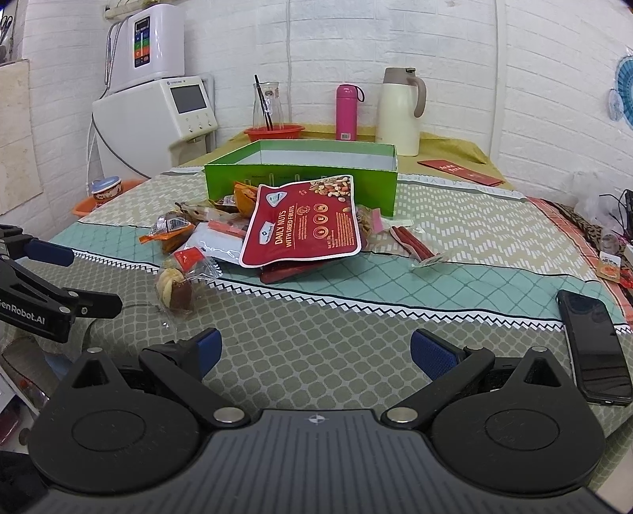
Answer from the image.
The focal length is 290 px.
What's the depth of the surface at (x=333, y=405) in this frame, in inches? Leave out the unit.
6.5
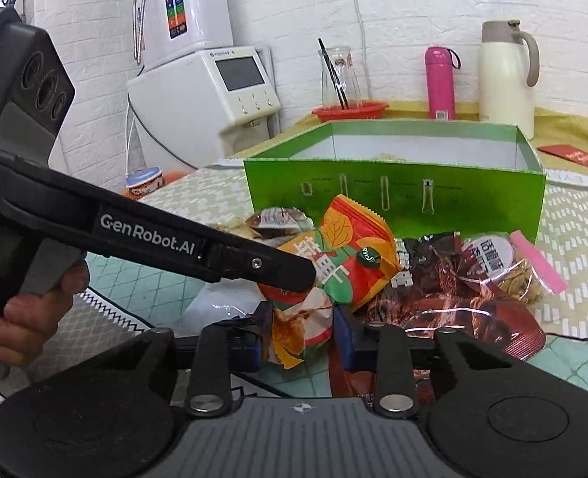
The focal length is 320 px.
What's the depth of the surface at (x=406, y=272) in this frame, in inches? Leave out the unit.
7.5
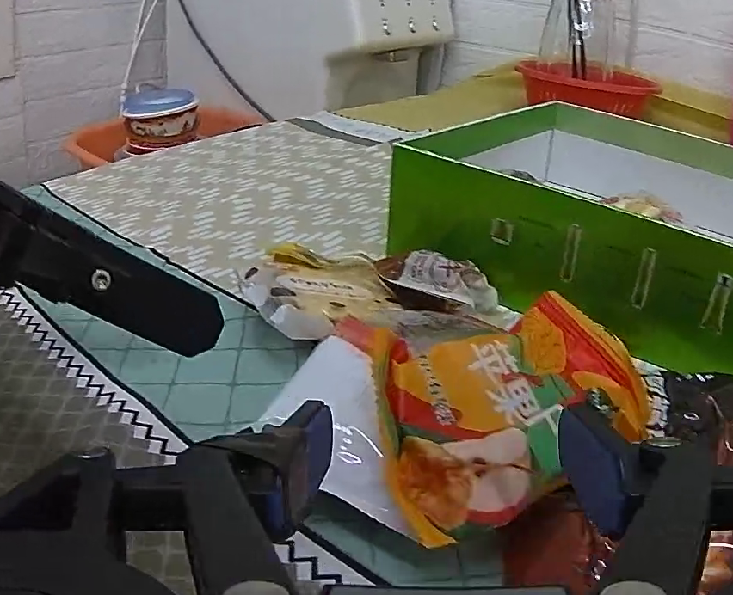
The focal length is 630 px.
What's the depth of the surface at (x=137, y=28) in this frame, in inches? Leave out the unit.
41.5
